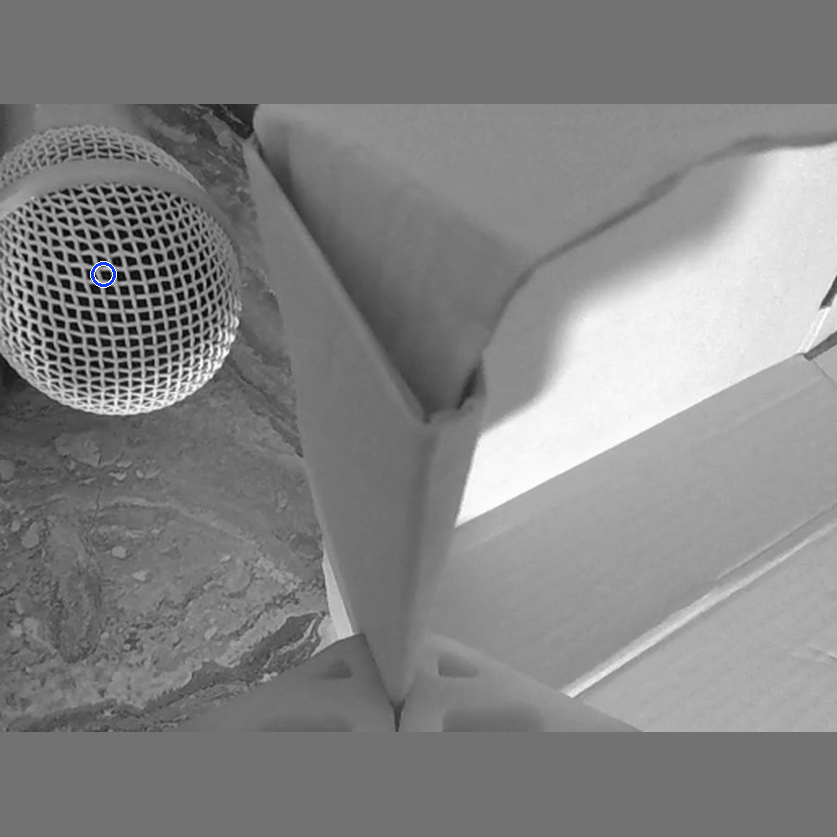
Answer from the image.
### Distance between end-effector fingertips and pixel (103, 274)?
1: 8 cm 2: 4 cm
1

